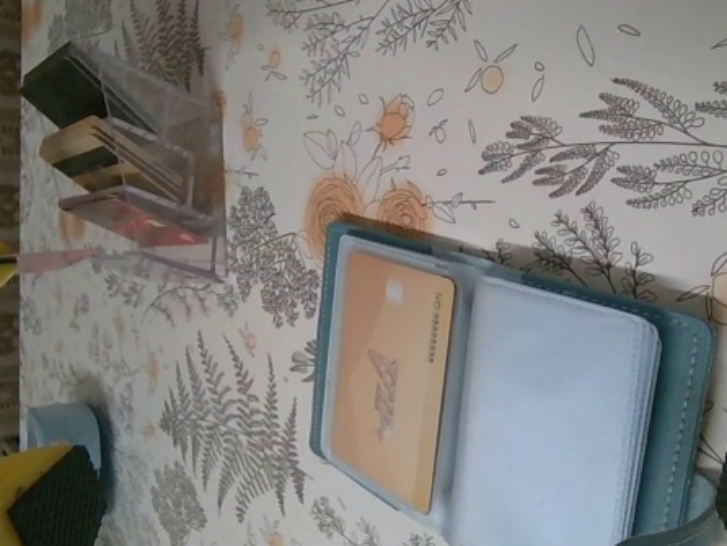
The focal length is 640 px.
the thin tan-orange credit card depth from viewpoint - 9.2in
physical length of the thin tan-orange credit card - 3.4in
